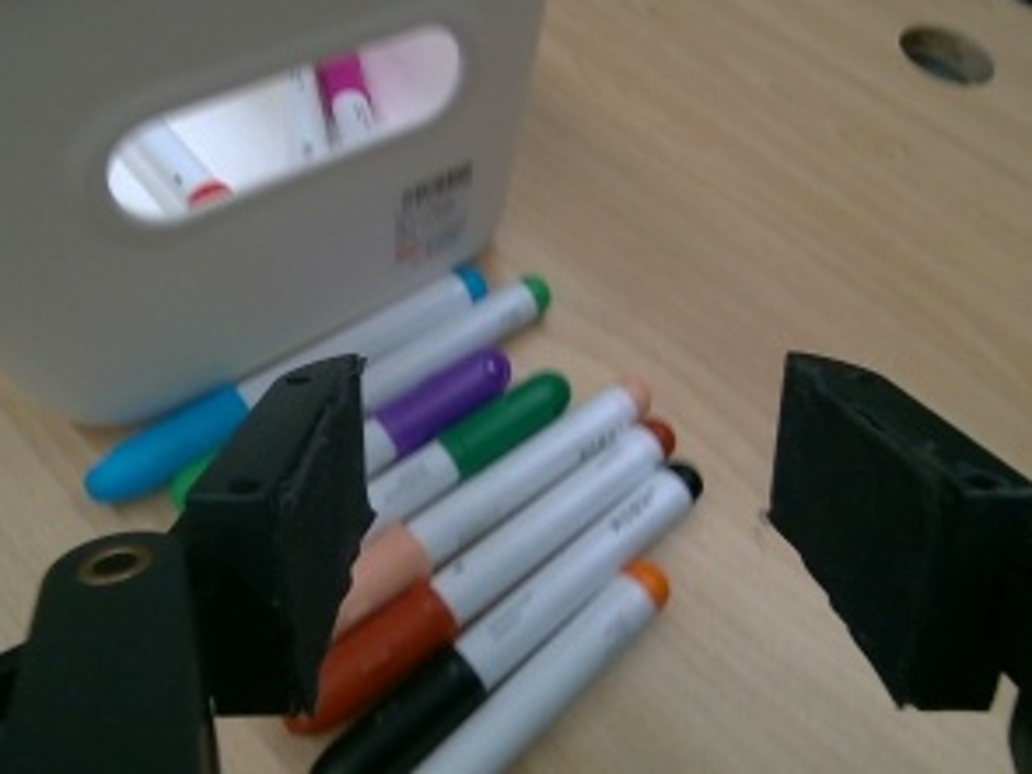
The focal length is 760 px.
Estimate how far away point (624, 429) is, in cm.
23.5
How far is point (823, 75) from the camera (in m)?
0.365
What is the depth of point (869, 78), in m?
0.368
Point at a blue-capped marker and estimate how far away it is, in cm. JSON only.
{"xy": [190, 432], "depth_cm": 21.4}
